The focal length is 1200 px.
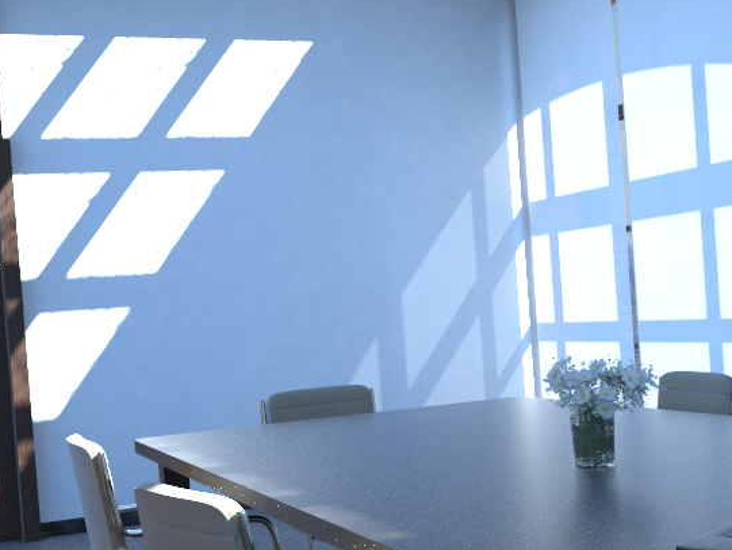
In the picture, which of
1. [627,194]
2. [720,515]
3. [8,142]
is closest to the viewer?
[720,515]

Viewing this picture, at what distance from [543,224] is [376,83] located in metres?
1.52

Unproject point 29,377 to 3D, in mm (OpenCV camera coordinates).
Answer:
(-2057, 629, 7433)

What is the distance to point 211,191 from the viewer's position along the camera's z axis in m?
7.90

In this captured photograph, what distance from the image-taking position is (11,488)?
292 inches

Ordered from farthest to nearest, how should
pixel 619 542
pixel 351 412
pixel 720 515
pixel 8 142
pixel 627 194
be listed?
1. pixel 627 194
2. pixel 8 142
3. pixel 351 412
4. pixel 720 515
5. pixel 619 542

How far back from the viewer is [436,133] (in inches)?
335

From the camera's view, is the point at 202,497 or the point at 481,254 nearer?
the point at 202,497

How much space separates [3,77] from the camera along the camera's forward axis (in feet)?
24.5

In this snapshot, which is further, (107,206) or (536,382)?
(536,382)

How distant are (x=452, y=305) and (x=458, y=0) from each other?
217cm

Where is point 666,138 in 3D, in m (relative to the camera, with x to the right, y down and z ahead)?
(1.78, -0.80, 7.06)

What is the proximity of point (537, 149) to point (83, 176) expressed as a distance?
10.2 feet

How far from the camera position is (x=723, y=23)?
6.53 m

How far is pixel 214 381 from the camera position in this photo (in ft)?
25.7

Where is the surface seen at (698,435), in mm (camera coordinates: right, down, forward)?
(1038, 500, 3674)

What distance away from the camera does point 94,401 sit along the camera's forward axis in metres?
7.56

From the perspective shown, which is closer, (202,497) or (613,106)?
(202,497)

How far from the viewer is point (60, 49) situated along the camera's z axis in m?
7.60

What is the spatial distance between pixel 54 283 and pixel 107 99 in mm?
1206

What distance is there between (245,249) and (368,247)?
34.2 inches

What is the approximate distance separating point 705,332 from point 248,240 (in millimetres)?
3021

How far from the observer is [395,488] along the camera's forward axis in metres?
3.09
